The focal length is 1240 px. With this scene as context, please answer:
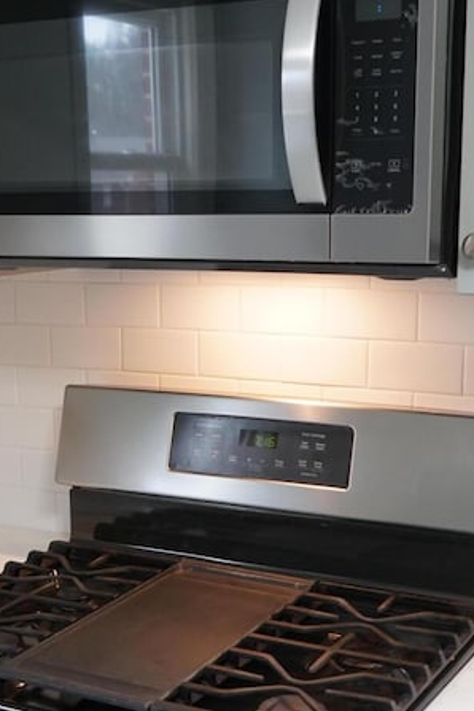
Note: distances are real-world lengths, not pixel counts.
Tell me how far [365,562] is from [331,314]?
38 cm

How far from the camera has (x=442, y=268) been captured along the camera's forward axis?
1.56 metres

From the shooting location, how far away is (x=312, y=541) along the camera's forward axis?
1.90 m

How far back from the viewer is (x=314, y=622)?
171 cm

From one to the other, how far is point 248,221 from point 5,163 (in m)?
0.39

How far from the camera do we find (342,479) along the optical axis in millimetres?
1864

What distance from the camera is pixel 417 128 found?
1.50m

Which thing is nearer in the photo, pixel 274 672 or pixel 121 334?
pixel 274 672

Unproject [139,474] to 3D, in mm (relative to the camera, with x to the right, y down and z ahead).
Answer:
(-161, 197, 2044)

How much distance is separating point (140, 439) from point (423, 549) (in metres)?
0.51

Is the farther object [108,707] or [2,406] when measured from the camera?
[2,406]

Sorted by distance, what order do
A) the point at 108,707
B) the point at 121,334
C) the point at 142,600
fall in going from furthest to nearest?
1. the point at 121,334
2. the point at 142,600
3. the point at 108,707

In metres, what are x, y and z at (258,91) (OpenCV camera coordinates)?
(0.03, -0.32, 1.57)

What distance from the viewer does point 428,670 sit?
153 centimetres

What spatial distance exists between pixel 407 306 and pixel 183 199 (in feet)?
1.37

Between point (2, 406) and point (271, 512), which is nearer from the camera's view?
point (271, 512)

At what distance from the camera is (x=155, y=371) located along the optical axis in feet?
6.90

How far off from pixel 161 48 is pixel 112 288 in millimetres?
581

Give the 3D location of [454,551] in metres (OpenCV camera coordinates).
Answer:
(0.32, 0.28, 1.79)

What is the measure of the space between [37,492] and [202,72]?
95 cm

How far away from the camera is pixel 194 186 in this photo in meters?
1.63

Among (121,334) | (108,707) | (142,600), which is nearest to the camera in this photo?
(108,707)

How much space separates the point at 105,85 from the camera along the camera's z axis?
5.50 ft
